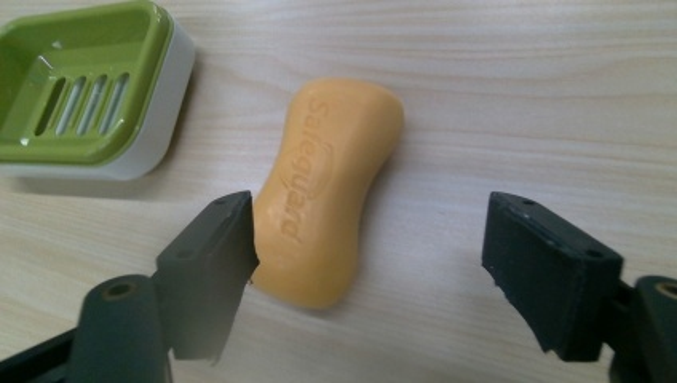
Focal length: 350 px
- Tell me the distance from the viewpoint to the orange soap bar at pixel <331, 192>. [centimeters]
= 12.6
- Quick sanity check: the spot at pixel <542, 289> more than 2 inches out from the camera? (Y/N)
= Y.
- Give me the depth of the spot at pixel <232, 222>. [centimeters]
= 8.2
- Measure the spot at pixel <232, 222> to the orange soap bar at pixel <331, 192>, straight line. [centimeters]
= 5.0
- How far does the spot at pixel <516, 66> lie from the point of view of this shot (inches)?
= 6.1
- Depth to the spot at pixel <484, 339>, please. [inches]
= 4.9
